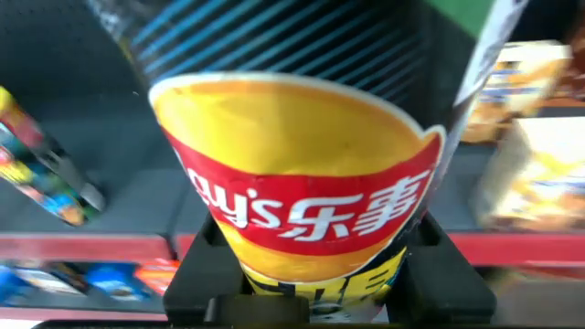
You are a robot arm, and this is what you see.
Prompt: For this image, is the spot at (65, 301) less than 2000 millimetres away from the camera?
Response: yes

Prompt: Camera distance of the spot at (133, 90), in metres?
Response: 0.597 metres

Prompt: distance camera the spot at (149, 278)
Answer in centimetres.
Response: 67.4 centimetres

